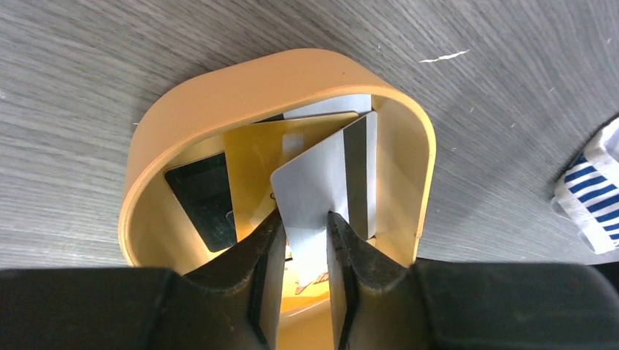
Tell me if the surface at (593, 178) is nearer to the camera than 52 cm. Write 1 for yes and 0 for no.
1
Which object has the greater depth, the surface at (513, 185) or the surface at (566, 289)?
The surface at (513, 185).
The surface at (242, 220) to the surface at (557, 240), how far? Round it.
38 cm.
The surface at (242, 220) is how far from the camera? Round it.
14 cm.
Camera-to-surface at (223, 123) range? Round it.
8 cm.
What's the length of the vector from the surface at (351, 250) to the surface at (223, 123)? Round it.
5 cm.
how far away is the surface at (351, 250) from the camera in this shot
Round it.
9 cm.
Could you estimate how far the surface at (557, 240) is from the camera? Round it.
36 cm.
